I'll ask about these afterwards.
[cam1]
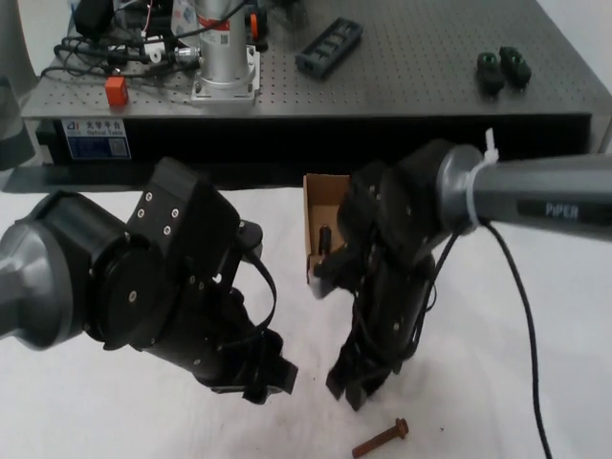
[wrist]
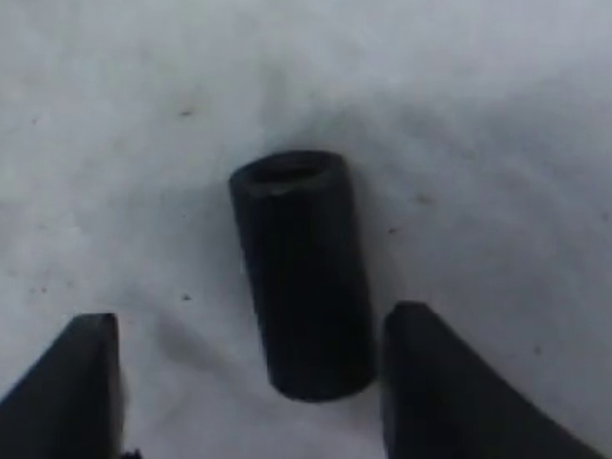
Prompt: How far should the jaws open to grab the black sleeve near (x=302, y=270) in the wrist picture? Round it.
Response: 2 cm

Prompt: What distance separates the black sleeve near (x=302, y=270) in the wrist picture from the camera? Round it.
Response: 12 cm

